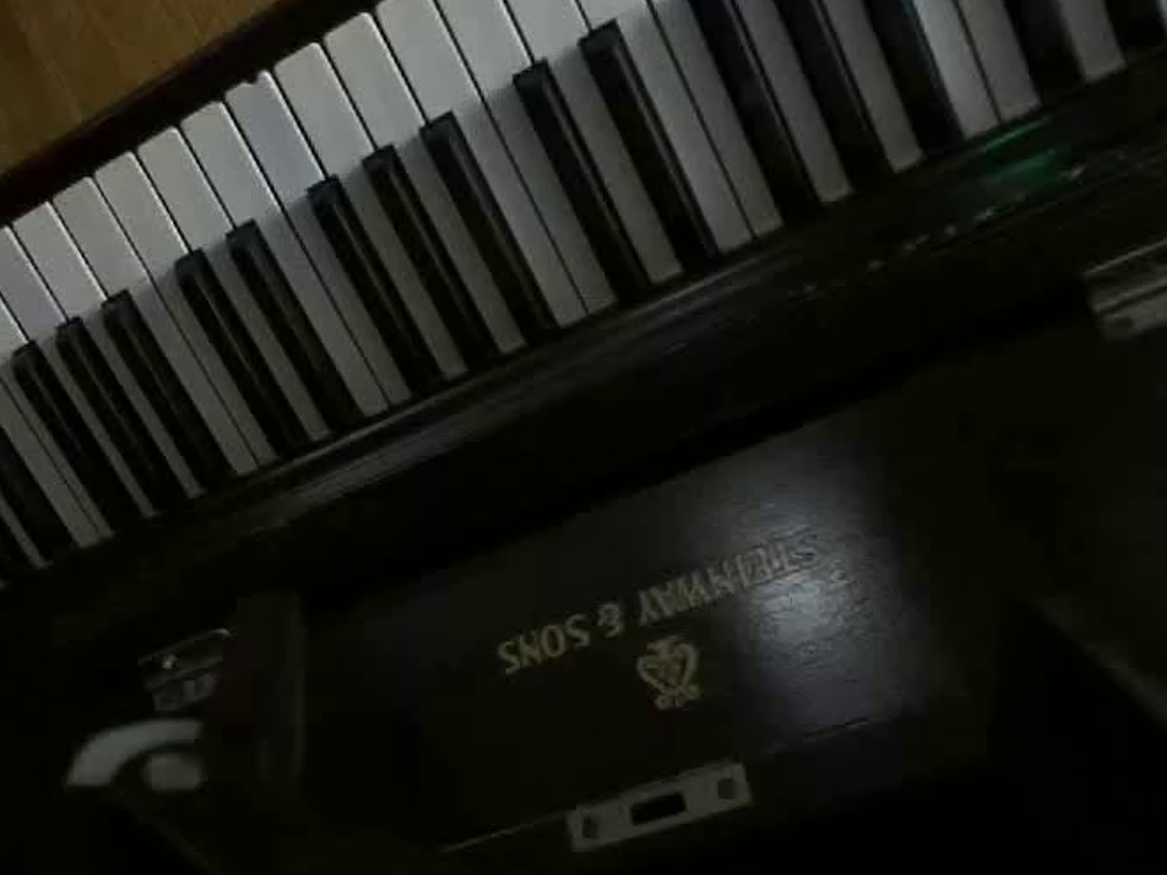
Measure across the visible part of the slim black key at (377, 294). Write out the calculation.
Physical span ≈ 9.6 cm
Edges: (318, 183), (427, 387)
Apparent span = √((427 − 318)² + (387 − 183)²) = 231 px
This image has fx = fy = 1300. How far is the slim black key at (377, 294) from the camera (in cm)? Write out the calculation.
Distance = focal length × physical span ÷ apparent span = 1300 × 9.6 ÷ 231 = 54.0 cm
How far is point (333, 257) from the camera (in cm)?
54.6
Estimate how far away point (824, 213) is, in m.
0.49
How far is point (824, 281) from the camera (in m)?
0.44
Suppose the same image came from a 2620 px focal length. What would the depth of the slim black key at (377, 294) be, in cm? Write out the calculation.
Distance = focal length × physical span ÷ apparent span = 2620 × 9.6 ÷ 231 = 108.9 cm
